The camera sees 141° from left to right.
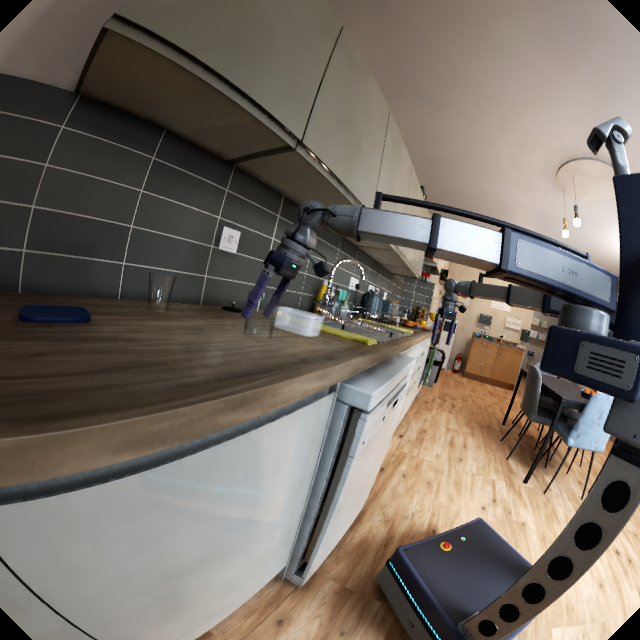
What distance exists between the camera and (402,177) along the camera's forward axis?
1462 mm

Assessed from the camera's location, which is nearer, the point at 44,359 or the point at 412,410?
the point at 44,359

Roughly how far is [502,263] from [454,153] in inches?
83.13

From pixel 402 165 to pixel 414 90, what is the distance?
23.19 inches

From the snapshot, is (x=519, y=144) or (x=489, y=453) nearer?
(x=519, y=144)

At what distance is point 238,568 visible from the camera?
0.344m

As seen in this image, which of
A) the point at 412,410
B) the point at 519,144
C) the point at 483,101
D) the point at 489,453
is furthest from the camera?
the point at 412,410

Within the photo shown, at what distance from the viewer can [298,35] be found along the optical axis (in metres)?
0.435

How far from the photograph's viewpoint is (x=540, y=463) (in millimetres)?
1546

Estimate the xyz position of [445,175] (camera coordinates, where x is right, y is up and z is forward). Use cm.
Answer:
(128.9, 148.4, 216.0)

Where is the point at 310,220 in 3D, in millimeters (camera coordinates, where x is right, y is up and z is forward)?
(-19, 197, 488)

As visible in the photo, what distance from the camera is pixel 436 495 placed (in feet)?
4.092

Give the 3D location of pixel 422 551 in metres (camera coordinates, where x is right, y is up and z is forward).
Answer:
(0.361, -0.816, 0.603)

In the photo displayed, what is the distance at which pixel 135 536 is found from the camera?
0.158 meters

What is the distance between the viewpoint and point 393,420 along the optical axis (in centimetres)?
90.9

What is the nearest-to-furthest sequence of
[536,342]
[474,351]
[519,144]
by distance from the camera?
[519,144] → [474,351] → [536,342]

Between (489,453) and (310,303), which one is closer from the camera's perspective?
(310,303)

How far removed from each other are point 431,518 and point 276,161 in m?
1.810

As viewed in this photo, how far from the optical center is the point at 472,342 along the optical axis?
4777mm

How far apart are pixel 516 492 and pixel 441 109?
279.6 cm

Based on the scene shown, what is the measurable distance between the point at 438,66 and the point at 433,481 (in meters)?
2.626

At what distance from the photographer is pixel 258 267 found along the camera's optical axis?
1051 mm

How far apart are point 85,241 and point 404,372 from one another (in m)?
1.013
